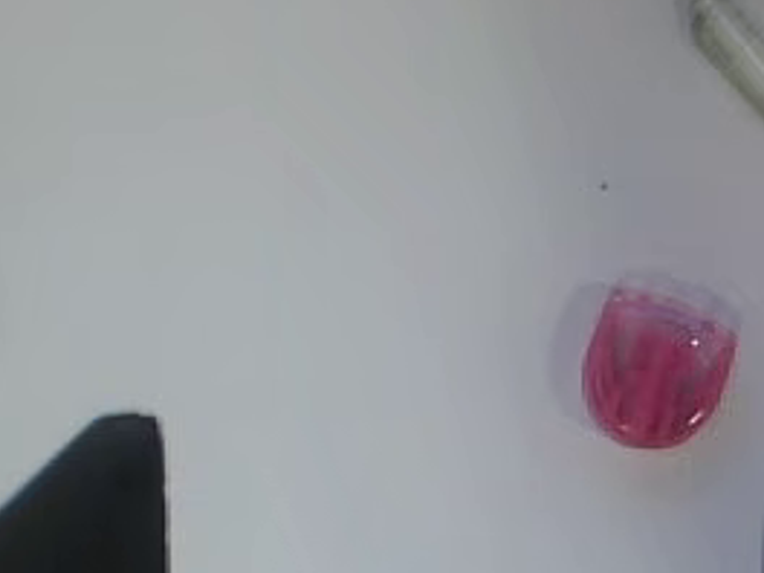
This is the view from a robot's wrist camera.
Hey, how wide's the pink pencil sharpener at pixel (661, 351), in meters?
0.037 meters.
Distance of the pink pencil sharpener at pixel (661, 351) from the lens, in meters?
0.383 meters.
